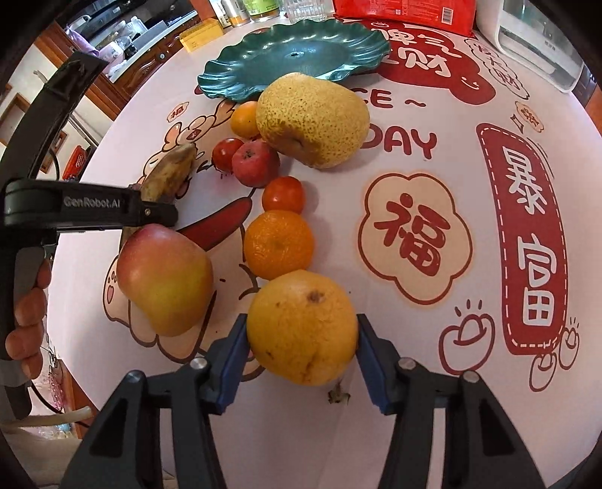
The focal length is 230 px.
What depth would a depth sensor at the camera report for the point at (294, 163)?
around 0.166 meters

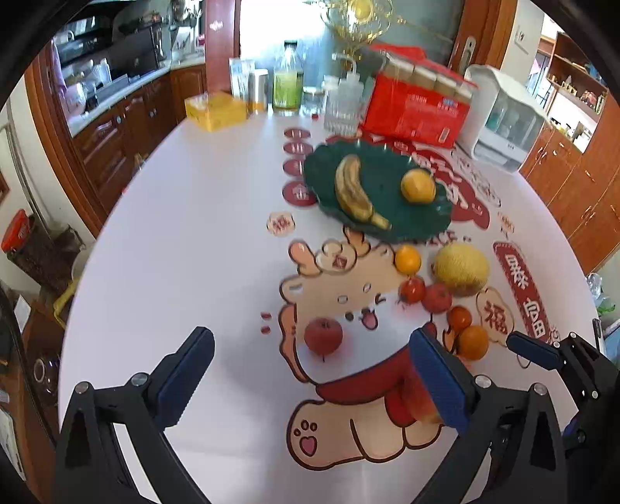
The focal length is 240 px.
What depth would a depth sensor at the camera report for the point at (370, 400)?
around 0.188 meters

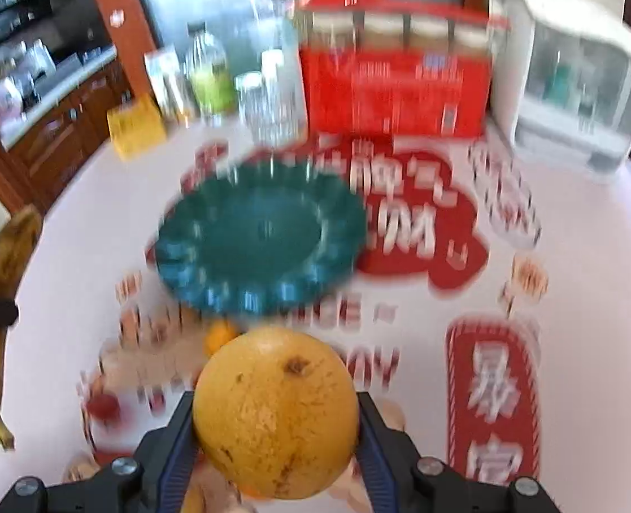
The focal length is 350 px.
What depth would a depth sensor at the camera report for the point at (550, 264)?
around 0.355 meters

